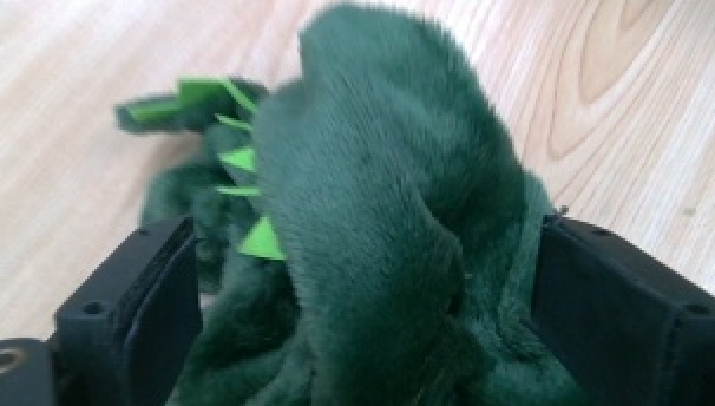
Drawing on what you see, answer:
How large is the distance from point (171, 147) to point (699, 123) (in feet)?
0.668

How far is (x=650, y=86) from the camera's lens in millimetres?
212

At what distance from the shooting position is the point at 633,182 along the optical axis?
7.85 inches

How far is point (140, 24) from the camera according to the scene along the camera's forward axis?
21.1 centimetres

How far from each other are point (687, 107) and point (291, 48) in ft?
0.514

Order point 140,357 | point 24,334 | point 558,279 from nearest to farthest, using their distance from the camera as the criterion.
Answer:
point 140,357, point 558,279, point 24,334

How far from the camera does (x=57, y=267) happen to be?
0.178m

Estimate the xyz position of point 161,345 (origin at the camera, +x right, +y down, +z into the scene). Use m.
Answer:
(-0.031, 0.023, 0.078)

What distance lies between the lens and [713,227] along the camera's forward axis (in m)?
0.195

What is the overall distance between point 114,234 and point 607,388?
6.50 inches

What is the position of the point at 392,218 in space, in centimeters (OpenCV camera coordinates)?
(0.5, 0.3, 8.4)

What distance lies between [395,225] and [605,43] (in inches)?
6.95

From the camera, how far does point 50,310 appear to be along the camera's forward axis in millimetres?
174

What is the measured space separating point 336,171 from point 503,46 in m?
0.154

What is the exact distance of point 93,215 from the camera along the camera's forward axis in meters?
0.185

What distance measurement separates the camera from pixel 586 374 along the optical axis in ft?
0.285

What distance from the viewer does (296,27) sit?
0.214 m

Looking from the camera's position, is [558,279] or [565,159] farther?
[565,159]

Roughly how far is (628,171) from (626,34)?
0.197 ft

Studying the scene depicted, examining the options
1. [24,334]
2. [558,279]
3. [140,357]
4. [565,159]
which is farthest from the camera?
[565,159]

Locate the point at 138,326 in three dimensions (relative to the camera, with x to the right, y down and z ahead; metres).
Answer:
(-0.030, 0.017, 0.068)

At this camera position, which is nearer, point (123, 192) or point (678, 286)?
point (678, 286)
